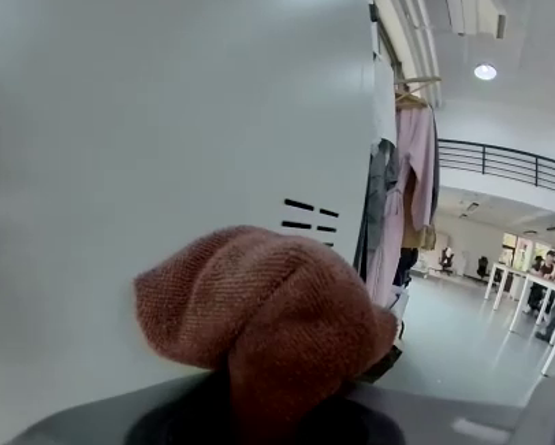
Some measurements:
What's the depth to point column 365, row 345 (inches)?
2.7 in, roughly.
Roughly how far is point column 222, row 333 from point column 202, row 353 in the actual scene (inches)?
Estimated: 0.5 in.
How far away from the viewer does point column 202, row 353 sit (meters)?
0.069 m, roughly.
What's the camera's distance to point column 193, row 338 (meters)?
The camera is 0.069 m from point column 193, row 338.
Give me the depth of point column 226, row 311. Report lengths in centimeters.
Maybe 7.2 cm.
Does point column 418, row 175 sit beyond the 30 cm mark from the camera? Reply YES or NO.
YES
